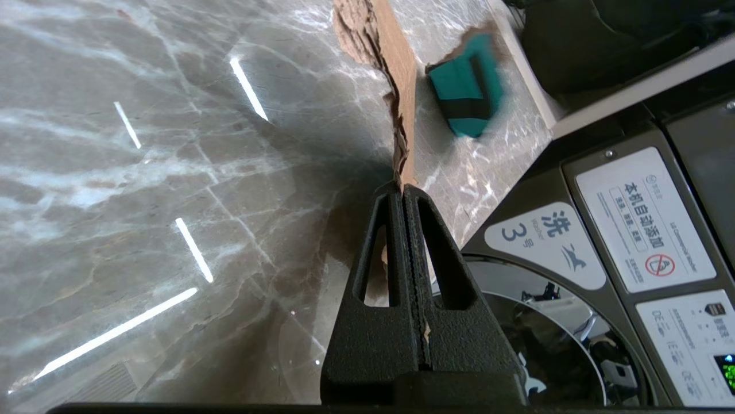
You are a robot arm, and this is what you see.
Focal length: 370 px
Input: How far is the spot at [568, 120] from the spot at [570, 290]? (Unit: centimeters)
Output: Approx. 25.7 cm
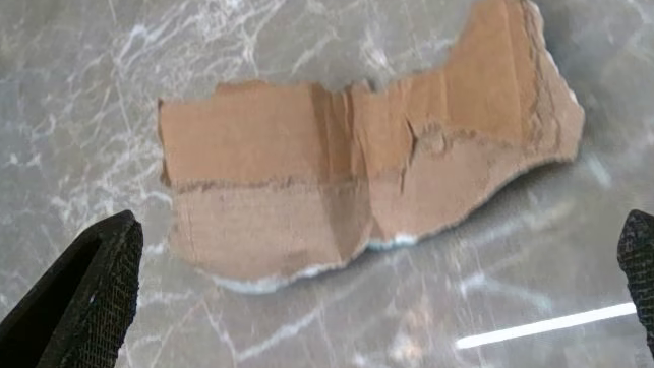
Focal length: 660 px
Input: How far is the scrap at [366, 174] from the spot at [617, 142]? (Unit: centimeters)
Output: Approx. 8.2 cm
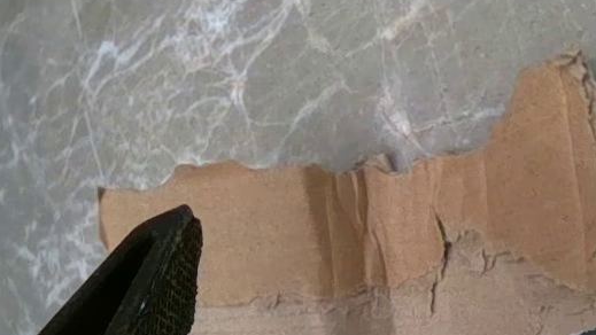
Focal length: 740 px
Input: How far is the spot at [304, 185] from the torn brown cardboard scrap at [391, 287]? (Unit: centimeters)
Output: Approx. 3.2 cm
